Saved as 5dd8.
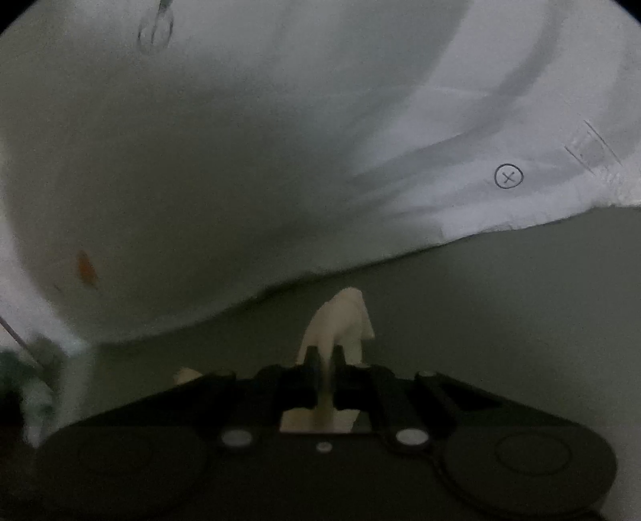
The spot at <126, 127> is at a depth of 15.4 centimetres.
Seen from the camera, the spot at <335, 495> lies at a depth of 4.0 centimetres.
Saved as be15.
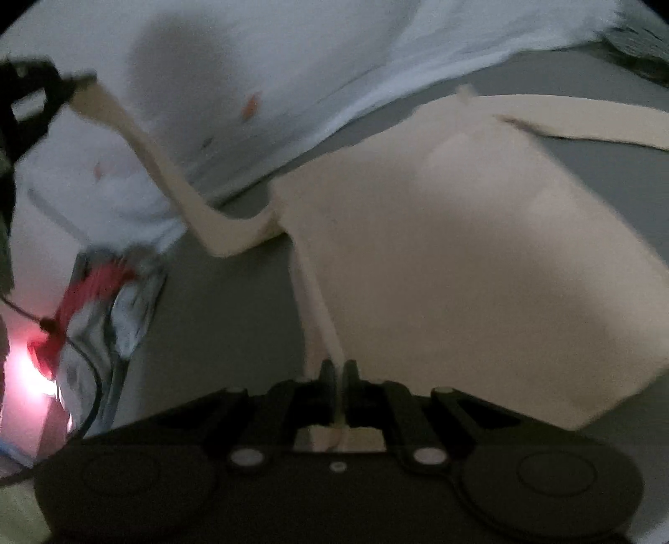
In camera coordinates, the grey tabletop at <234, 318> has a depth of 35.5 centimetres.
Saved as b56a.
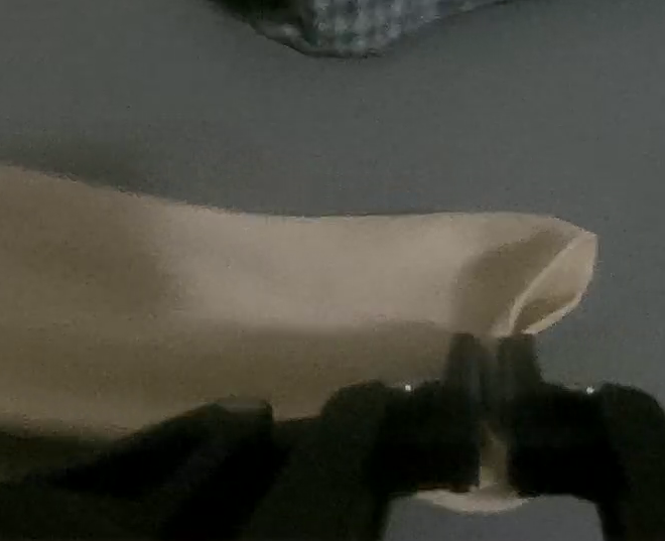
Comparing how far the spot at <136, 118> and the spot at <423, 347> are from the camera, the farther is the spot at <136, 118>.
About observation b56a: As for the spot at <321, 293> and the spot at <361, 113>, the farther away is the spot at <361, 113>.
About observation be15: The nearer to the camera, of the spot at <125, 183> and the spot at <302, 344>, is the spot at <302, 344>.
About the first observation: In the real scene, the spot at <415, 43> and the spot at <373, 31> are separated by 2.7 centimetres, point to point.
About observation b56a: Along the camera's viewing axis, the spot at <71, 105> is 26.0 centimetres out.
